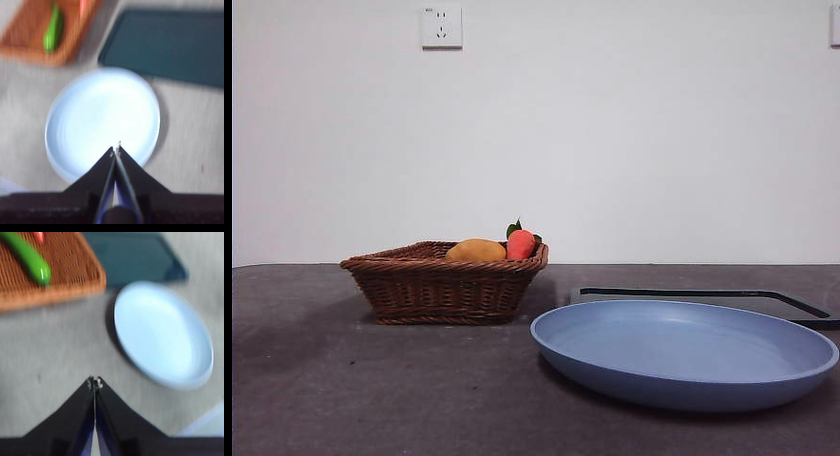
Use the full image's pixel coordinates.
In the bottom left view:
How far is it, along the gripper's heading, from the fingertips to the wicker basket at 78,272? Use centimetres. 30.4
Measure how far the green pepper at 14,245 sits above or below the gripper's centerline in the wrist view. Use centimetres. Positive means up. 5.3
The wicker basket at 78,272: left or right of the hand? left
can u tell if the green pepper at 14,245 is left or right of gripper left
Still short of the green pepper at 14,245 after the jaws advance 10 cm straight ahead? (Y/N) Y.
